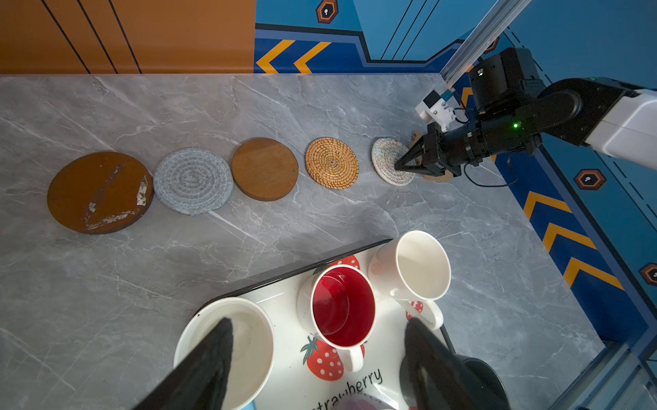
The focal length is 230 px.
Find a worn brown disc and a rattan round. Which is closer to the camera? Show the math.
Worn brown disc: at (100, 192), depth ≈ 30.2 cm
Rattan round: at (332, 163), depth ≈ 43.7 cm
Compare the depths: 30.2 < 43.7
Answer: worn brown disc
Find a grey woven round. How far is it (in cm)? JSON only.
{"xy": [194, 181], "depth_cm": 34.8}
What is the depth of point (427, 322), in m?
0.31
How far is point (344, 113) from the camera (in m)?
0.50
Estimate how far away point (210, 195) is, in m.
0.35
